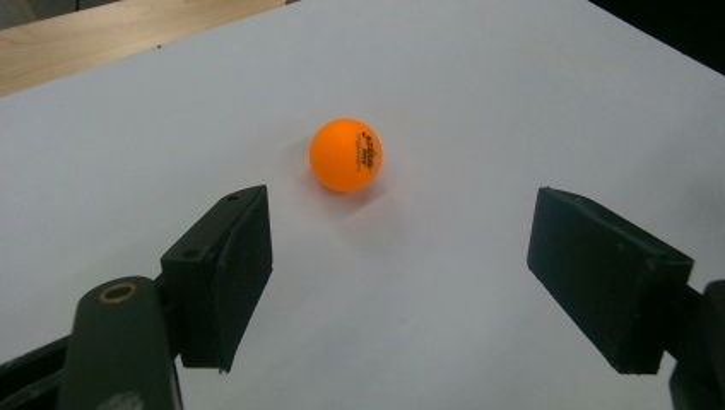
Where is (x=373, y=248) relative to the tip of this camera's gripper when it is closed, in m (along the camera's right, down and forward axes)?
(-0.004, 0.021, 0.090)

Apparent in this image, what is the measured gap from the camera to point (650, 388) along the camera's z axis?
0.596 ft

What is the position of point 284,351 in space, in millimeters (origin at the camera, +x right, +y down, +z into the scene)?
(-35, 66, 167)

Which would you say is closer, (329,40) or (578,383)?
(578,383)

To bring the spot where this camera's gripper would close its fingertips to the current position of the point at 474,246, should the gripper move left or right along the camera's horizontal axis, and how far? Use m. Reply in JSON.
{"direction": "right", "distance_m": 0.054}

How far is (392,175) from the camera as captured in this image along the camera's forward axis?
230mm

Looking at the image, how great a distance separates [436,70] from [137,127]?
21.4 centimetres

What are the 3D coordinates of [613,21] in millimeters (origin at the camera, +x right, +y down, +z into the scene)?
(250, -184, 367)

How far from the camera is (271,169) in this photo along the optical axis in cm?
22.0

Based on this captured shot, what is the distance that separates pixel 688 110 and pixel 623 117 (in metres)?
0.07

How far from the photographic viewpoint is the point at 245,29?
0.936ft

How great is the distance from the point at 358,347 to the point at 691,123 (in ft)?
1.07

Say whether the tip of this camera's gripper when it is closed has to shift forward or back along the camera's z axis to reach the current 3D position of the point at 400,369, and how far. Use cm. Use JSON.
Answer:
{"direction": "forward", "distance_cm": 5.8}

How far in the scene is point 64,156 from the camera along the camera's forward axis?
20.7cm

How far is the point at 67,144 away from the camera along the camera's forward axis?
21.1 centimetres

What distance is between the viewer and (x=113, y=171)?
20.5cm

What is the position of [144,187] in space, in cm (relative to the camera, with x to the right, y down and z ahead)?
(-12.0, -1.0, 20.3)

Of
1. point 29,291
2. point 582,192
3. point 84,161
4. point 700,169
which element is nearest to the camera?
point 29,291

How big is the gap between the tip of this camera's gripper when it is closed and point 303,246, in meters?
0.10

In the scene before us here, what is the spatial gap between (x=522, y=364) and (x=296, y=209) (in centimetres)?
14.0

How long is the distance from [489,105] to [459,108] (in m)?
0.03

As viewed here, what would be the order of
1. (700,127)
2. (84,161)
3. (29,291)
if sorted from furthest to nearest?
(700,127) > (84,161) > (29,291)

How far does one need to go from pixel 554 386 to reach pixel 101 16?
40.3 cm

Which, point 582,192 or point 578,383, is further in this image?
point 582,192

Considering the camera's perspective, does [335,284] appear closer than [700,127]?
Yes

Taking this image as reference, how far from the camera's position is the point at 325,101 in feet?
0.84

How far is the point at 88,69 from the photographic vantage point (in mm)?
265
